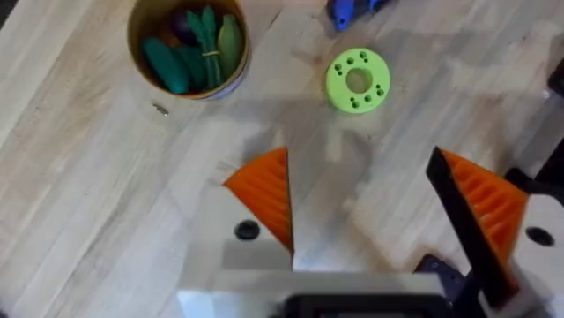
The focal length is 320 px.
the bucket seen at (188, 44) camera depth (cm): 43.2
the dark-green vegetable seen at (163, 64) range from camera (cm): 38.9
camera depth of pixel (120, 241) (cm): 47.8
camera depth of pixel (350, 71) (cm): 45.8
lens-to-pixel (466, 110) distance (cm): 47.0
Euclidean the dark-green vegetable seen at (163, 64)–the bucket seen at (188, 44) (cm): 6.1
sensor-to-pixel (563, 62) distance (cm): 45.6
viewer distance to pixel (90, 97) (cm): 47.9
